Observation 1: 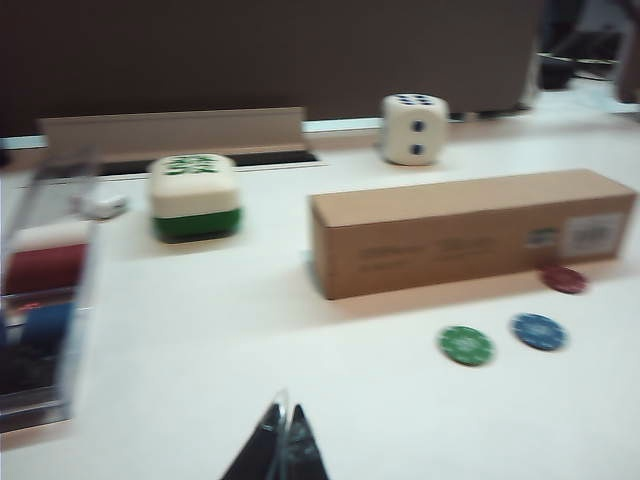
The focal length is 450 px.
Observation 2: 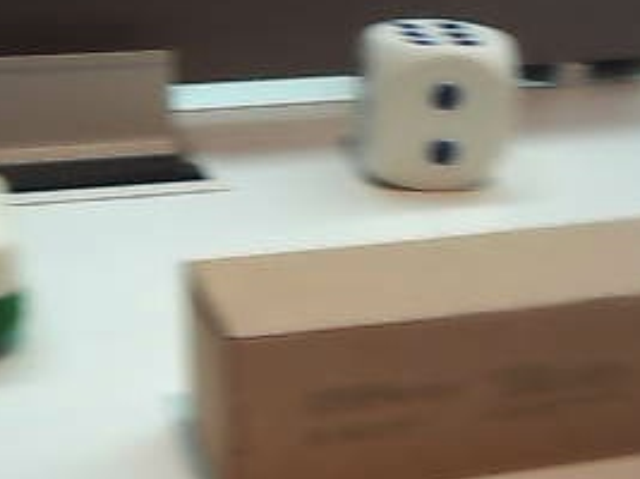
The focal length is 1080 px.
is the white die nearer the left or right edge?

right

